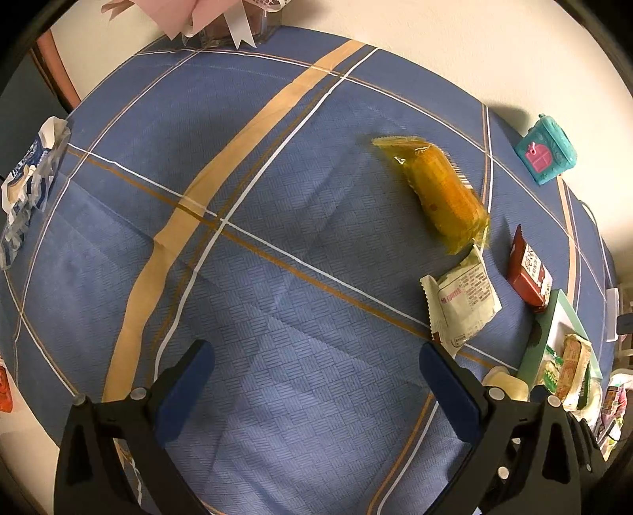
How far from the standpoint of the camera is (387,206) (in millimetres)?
181

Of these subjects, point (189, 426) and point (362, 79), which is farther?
point (362, 79)

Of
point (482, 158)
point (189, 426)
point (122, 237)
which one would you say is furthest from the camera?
point (482, 158)

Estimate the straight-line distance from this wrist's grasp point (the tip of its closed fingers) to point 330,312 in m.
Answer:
0.031

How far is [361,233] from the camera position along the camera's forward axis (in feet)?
0.567

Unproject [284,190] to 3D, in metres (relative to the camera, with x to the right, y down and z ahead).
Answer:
(-0.023, -0.061, 0.174)

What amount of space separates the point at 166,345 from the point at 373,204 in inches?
7.22

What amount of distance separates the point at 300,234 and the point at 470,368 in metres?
0.173

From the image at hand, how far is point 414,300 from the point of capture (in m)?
0.166

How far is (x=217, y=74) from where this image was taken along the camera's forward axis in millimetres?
204

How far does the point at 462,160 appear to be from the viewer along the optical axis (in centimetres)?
20.4

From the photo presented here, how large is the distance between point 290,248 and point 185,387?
0.113 metres

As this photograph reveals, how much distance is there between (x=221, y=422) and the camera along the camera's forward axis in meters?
0.132

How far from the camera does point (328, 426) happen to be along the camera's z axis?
0.140 meters

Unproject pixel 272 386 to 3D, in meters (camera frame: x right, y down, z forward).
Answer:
(-0.027, 0.073, 0.143)

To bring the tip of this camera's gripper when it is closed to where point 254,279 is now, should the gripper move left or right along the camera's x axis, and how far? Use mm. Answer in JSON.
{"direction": "left", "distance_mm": 40}

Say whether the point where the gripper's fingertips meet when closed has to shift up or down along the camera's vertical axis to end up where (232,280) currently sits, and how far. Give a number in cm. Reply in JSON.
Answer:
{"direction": "up", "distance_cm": 2.9}

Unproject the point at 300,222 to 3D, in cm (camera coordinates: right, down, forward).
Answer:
(-1.0, -3.5, 17.0)

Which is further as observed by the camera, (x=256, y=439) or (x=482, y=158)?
(x=482, y=158)

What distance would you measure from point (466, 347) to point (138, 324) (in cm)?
25.2

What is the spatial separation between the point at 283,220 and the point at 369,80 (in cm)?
22.0

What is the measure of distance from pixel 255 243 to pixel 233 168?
2.70 inches

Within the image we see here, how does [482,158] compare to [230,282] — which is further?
[482,158]

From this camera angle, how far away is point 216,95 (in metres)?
0.194

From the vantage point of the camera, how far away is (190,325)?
0.474ft

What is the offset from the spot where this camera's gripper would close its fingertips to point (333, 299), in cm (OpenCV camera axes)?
(1.2, -1.7, 3.0)

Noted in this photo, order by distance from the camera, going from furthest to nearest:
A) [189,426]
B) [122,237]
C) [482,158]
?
[482,158] → [122,237] → [189,426]
